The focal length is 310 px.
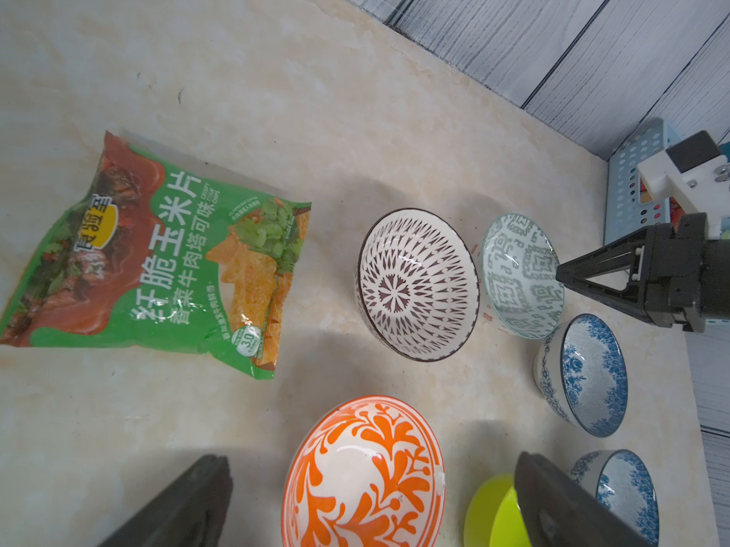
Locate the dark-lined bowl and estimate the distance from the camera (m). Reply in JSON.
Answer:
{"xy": [416, 283], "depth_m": 0.267}

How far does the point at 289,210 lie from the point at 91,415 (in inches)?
6.73

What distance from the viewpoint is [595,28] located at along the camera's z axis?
1.283 feet

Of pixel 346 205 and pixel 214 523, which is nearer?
pixel 214 523

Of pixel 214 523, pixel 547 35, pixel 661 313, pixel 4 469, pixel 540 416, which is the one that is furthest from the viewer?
pixel 547 35

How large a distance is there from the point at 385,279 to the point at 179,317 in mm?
153

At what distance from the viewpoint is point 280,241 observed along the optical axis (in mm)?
224

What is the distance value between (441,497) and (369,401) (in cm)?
8.2

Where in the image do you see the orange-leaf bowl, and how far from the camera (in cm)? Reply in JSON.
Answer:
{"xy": [364, 477], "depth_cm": 22.8}

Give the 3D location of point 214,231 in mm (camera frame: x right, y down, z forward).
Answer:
(-95, -24, 193)

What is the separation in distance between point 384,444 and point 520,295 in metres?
0.201

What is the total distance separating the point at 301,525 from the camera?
0.613 feet

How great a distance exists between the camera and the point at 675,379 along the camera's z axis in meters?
0.503

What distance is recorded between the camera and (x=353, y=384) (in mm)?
254

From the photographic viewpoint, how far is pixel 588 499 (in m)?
0.070

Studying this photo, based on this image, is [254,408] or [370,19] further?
[370,19]

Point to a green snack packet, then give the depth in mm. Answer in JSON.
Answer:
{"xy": [152, 260], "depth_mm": 175}

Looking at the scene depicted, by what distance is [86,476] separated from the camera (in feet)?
0.554

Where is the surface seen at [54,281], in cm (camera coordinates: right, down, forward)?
(-16.5, 0.4, 16.0)

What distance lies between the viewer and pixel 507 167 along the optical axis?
417 mm
